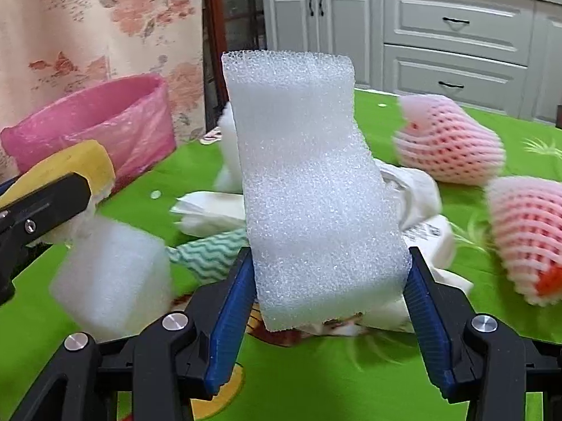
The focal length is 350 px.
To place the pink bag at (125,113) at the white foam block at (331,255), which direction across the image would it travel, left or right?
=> right
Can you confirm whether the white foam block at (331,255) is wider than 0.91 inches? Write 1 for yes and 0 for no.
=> 1
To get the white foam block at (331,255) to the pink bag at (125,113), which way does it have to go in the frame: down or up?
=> up
